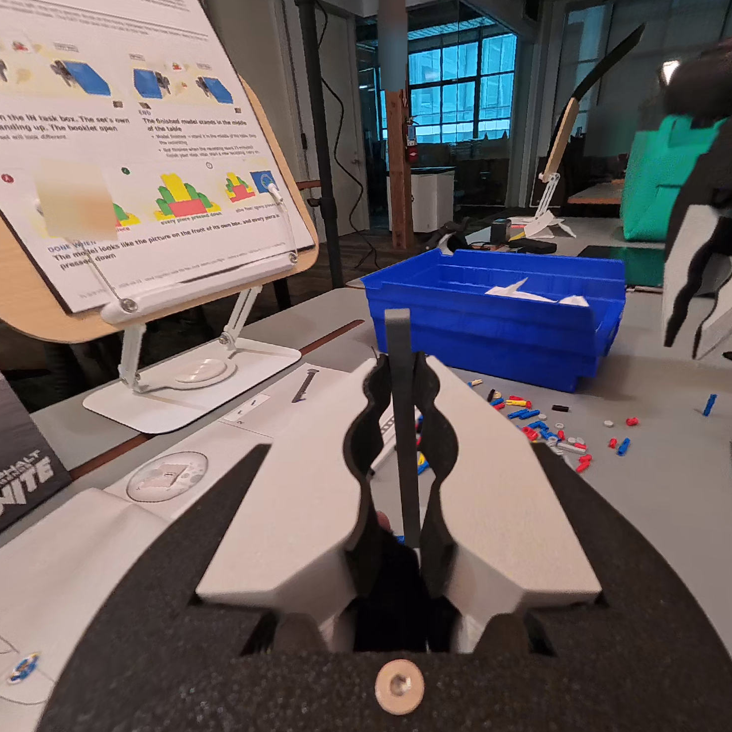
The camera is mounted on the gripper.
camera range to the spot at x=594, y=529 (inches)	2.7
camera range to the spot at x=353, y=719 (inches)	1.7
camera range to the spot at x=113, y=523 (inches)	12.0
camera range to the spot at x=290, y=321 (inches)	28.2
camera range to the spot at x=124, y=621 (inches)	2.4
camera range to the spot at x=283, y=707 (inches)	1.8
